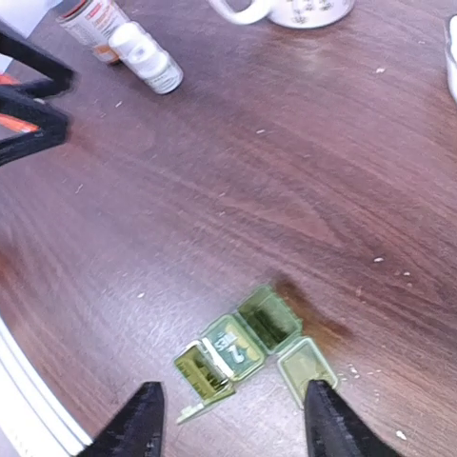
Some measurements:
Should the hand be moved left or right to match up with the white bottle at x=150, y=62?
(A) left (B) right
A

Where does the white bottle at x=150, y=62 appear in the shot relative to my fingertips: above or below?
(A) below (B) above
B

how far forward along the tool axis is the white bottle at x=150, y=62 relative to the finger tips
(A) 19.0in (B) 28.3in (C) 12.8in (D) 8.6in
D

